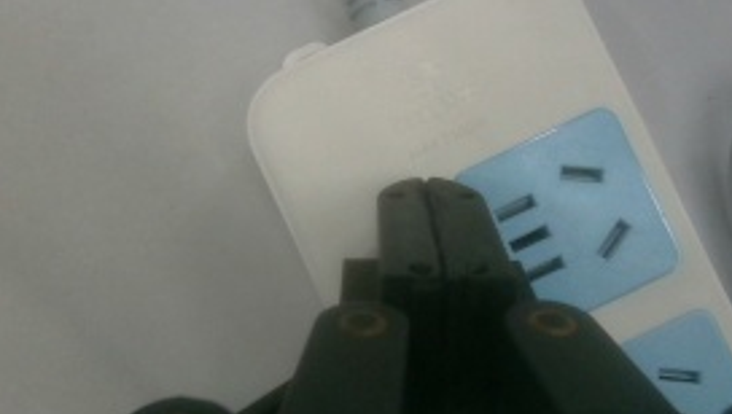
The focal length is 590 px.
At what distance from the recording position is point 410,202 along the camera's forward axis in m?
0.089

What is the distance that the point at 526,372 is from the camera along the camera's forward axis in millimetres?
66

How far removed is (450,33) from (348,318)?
0.064 meters

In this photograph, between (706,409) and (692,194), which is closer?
(706,409)

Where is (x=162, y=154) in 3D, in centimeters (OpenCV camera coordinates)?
(-4.9, -1.3, 14.3)

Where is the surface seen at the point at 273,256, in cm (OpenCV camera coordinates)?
(-2.2, 1.2, 14.2)

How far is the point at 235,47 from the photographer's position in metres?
0.142

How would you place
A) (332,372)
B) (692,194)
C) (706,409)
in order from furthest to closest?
1. (692,194)
2. (706,409)
3. (332,372)

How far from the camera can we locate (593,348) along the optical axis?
0.067 meters

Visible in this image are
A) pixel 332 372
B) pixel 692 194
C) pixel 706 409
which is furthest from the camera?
pixel 692 194

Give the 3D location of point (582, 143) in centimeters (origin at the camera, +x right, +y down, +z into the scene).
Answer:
(4.1, -1.2, 11.0)

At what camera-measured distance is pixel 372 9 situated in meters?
0.120

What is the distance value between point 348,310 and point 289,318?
7.0cm

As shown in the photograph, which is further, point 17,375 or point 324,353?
point 17,375

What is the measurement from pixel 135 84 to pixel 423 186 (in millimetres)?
79

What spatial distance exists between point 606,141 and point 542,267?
27 mm

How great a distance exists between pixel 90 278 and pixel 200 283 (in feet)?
0.089

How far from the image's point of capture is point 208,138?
0.467 feet

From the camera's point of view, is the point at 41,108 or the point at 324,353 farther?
the point at 41,108

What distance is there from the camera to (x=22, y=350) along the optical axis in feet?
0.472

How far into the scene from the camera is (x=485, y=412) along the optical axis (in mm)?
81

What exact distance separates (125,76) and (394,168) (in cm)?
7.6

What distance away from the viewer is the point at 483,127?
0.111 m
